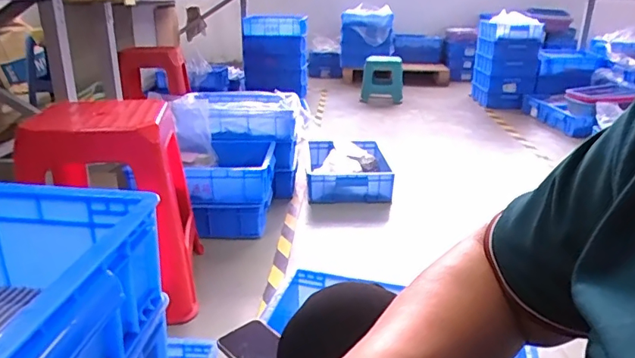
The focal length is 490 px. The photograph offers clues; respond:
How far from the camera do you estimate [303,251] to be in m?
2.03

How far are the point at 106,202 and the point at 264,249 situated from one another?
991 millimetres

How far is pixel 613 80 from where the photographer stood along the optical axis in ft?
8.26

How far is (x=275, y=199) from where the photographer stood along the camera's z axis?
1638mm

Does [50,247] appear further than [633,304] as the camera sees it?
Yes

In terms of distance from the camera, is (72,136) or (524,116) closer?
(72,136)

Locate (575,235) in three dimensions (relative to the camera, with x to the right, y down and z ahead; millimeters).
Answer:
(145, 32, 277)

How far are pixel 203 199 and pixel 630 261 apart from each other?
1.23 metres

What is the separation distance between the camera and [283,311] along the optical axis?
89.0 centimetres

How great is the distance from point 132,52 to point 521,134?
1.81 metres

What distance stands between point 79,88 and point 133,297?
89.84 inches

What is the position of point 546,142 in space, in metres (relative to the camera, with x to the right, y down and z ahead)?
(1.086, -0.174, 2.335)

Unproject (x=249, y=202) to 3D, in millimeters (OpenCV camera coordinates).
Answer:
(-192, 65, 1396)

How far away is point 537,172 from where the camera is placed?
2.29 meters

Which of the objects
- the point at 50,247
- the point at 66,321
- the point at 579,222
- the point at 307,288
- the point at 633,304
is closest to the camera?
the point at 633,304

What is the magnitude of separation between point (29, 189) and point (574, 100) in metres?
2.50

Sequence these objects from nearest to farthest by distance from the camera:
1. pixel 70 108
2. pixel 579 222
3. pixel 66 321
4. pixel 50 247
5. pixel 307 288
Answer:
pixel 579 222 < pixel 66 321 < pixel 50 247 < pixel 307 288 < pixel 70 108

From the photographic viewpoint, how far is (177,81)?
219.1cm

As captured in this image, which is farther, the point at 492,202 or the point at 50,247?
the point at 492,202

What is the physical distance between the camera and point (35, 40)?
7.658 feet

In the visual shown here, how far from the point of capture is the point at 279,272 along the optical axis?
124.9cm

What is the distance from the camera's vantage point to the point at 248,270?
4.317ft

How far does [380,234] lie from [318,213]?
798 mm
